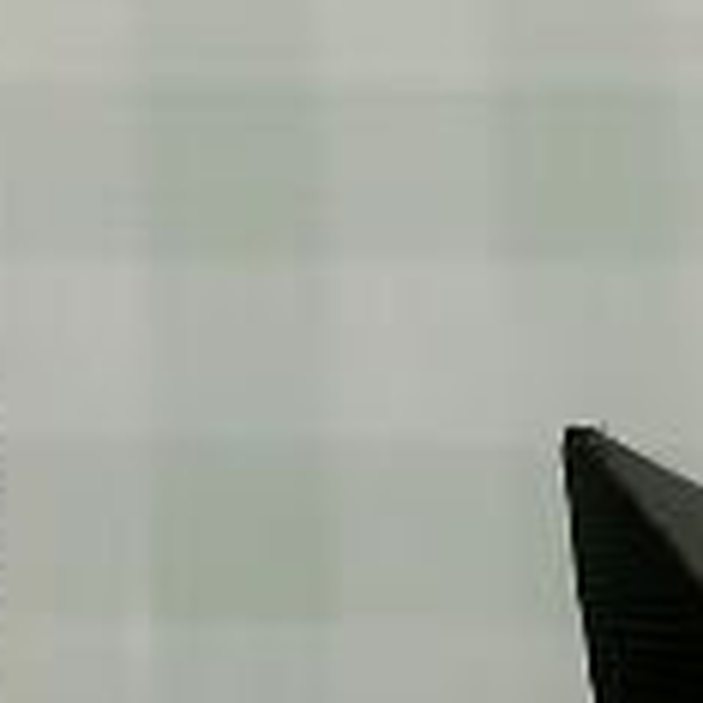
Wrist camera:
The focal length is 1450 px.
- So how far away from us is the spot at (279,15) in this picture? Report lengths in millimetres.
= 317
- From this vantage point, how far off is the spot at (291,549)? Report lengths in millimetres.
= 315
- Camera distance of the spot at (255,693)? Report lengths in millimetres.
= 314
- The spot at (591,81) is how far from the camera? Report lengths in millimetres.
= 323
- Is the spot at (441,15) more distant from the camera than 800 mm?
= No
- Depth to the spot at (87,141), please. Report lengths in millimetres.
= 313
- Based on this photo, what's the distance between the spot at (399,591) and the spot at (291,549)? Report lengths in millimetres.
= 25
